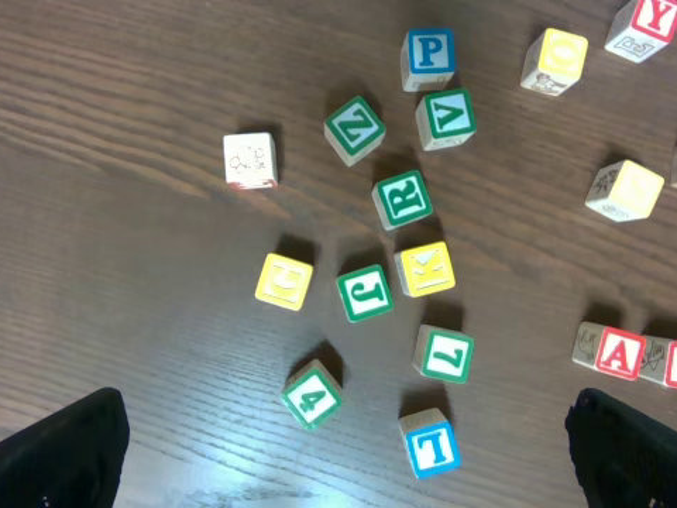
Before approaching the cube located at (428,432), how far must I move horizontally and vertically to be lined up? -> Right 5.3 cm and down 15.6 cm
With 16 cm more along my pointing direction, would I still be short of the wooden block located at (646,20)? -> Yes
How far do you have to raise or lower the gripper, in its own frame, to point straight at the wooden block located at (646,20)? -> Up 7.9 cm
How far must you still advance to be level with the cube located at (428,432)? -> Approximately 14.0 cm
